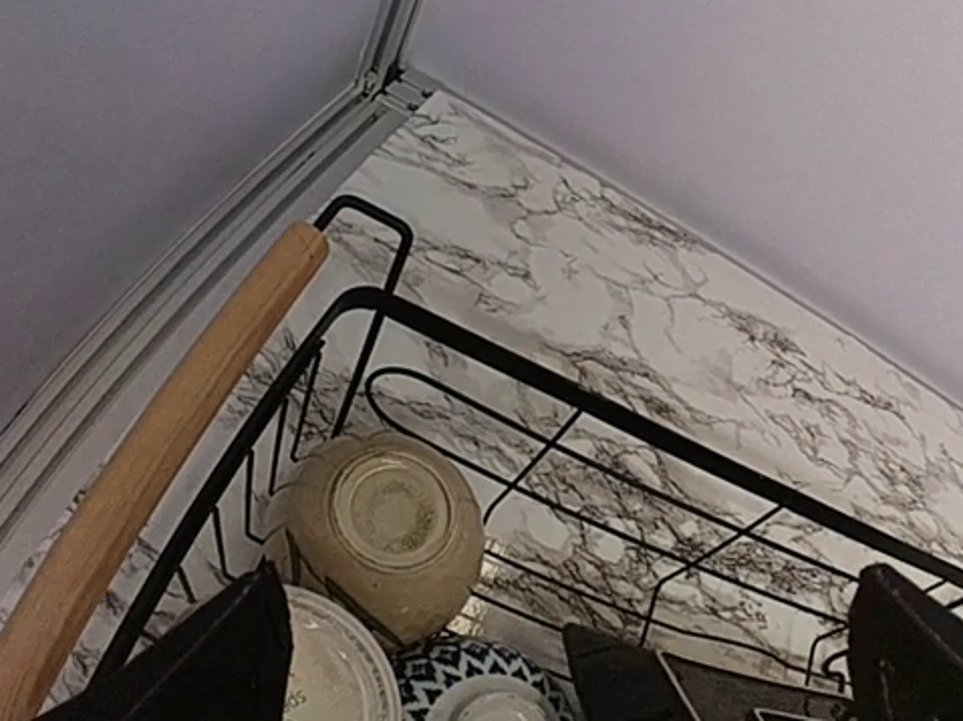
Q1. If the gripper's shell got scuffed by the wooden handle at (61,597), which side, left or right in the camera's view, would the scuff least likely be on?
a: right
b: left
A1. a

Q2. The wooden handle should sit in the middle of the final image. Trimming is not allowed, only adding canvas: which side, left or right?
a: right
b: left
A2. b

